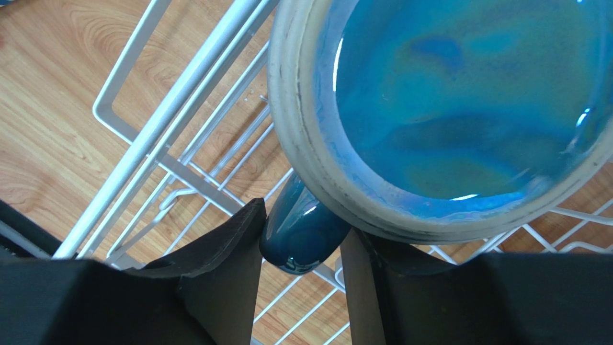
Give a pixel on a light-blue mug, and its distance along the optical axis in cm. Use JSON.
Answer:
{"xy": [467, 94], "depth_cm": 7.4}

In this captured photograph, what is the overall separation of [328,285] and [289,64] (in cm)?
23.2

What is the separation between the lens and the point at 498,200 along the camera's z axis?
7.8 centimetres

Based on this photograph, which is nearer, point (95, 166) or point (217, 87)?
point (217, 87)

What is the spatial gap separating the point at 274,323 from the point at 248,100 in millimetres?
197

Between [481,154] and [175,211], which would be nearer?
[481,154]

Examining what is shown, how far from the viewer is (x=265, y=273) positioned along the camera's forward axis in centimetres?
26.5

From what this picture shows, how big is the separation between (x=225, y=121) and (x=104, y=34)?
0.337ft

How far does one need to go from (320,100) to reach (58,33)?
0.24m

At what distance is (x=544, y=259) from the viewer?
0.03 metres

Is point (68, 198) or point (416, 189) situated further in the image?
point (68, 198)

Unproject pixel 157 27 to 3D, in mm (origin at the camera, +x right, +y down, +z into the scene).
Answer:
(-101, -100, 213)

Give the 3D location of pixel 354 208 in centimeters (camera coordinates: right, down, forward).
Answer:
(1.4, 1.0, 8.1)

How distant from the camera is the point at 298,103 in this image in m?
0.07

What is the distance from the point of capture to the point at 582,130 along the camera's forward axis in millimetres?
72

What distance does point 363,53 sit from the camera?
7.1 centimetres

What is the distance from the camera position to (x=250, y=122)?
0.23 meters

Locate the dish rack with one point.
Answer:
(180,108)

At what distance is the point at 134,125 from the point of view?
23.4 centimetres
